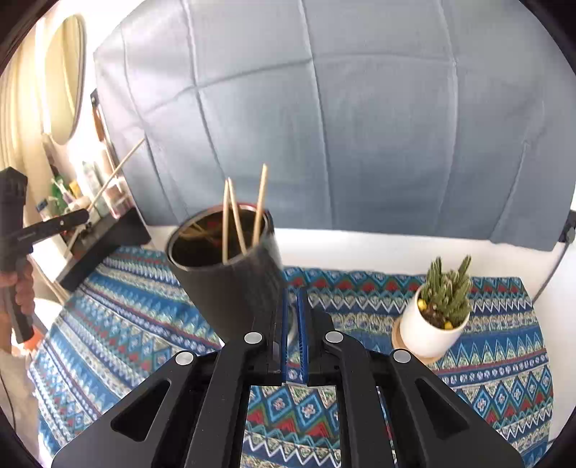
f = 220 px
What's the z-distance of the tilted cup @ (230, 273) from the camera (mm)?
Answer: roughly 162 millimetres
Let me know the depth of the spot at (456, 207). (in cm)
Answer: roughly 30.1 centimetres
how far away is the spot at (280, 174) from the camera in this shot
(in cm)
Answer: roughly 37.5 centimetres
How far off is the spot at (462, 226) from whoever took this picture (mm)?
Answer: roughly 317 millimetres
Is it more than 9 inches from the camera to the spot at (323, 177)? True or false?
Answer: true
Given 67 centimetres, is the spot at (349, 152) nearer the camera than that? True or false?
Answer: true
